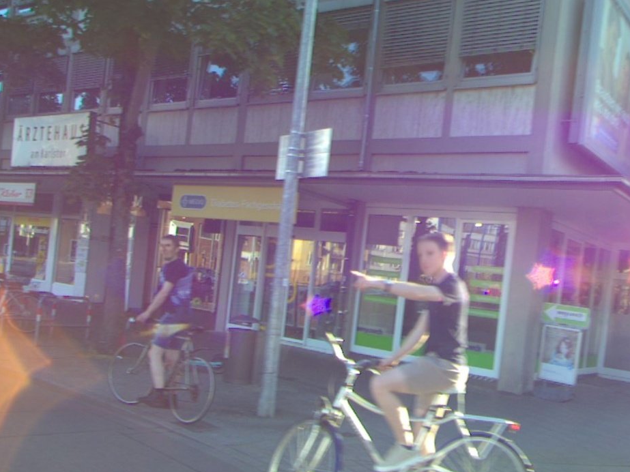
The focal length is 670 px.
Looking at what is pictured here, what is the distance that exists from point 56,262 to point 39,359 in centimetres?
1062

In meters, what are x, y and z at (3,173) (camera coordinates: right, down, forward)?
(-9.55, -1.79, 22.78)

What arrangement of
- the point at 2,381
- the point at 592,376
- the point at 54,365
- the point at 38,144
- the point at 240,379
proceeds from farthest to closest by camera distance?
the point at 38,144
the point at 592,376
the point at 54,365
the point at 2,381
the point at 240,379

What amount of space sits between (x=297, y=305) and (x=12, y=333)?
6353 millimetres

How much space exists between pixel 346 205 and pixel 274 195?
169 cm

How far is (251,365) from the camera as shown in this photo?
7609 millimetres

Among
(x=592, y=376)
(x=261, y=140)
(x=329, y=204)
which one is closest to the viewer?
(x=329, y=204)

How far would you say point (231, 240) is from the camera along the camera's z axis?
51.6ft

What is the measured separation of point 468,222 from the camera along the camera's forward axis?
11.8 metres

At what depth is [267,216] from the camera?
12.7m

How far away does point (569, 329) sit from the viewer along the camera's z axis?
10605 millimetres

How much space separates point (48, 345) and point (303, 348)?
4.71m

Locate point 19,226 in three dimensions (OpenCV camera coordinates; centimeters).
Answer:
(-877, -22, 2183)

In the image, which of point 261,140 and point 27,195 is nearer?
point 261,140

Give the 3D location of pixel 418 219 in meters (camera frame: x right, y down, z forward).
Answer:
(1.95, -0.31, 12.53)

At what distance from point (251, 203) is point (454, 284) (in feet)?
30.2

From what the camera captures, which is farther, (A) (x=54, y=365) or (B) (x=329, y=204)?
(B) (x=329, y=204)

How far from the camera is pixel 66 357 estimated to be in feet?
35.1

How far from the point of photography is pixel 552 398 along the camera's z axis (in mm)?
10442

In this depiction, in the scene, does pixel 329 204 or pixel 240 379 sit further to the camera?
pixel 329 204

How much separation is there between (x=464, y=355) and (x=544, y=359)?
7437 millimetres

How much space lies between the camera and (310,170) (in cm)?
773

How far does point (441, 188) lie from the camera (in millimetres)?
10148
